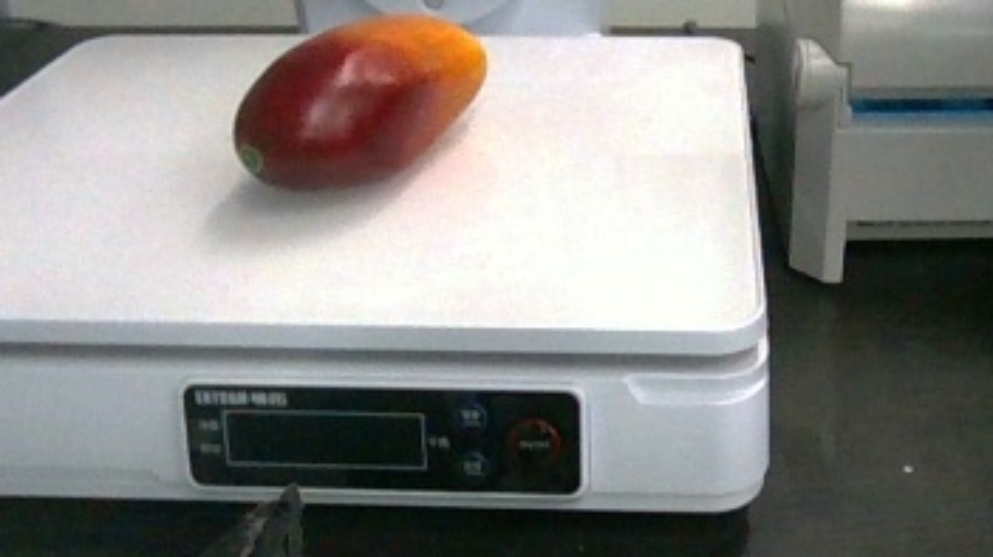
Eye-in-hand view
How far is the mango displaced sideways from the gripper fingers? -> 11.9 cm to the left or so.
How far is it, along the gripper's heading, from the fingertips to the mango? -> Looks like 31.7 cm.
